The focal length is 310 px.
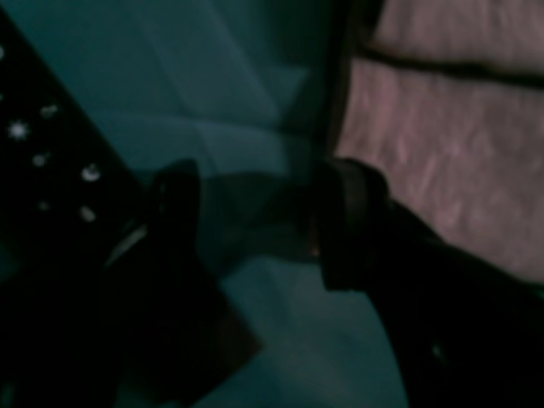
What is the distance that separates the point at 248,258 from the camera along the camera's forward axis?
5.01 inches

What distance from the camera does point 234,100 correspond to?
123mm

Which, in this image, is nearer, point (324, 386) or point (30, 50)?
point (30, 50)

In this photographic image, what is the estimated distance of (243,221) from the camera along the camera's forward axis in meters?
0.126

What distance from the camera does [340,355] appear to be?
0.445 feet

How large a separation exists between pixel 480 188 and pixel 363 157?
0.056 meters

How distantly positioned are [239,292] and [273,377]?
4.1cm

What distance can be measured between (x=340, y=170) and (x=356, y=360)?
96 mm

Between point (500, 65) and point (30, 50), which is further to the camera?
point (500, 65)

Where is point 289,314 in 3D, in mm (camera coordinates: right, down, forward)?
(7, 47, 131)

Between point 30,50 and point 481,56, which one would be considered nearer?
point 30,50

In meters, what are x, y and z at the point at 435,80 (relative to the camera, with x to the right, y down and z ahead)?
(0.069, -0.052, 0.131)

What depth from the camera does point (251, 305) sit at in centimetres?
12.9

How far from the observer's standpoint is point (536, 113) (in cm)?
13.8

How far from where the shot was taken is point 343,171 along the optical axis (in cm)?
8.5

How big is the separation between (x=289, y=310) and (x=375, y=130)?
3.32 inches

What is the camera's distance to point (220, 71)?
12.1 centimetres

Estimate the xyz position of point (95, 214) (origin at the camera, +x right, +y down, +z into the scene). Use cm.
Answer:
(-6.2, 0.4, 10.7)

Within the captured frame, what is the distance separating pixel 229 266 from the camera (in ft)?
0.414

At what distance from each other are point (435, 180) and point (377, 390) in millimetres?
98
